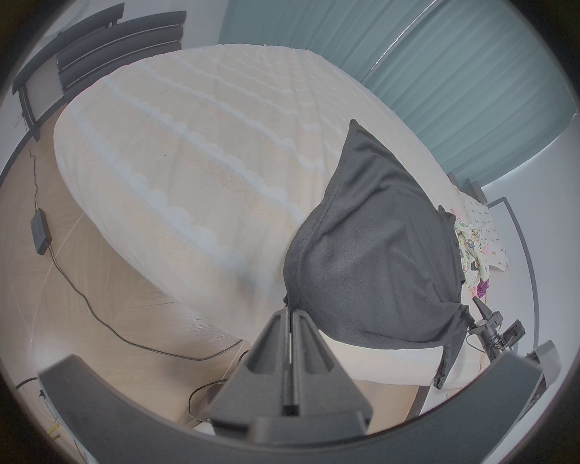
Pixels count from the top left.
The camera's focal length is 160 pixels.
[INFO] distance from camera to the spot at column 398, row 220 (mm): 238
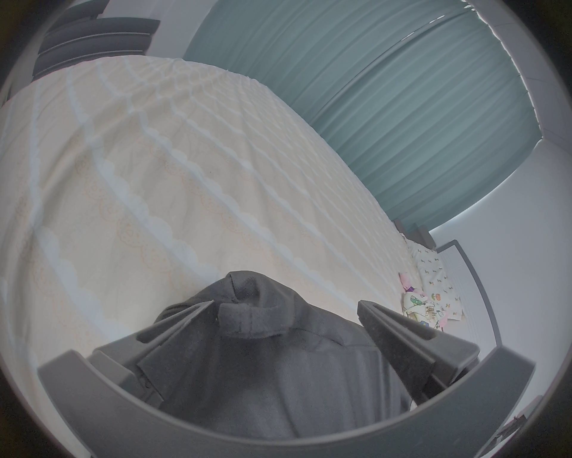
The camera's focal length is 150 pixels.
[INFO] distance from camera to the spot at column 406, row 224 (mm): 1454
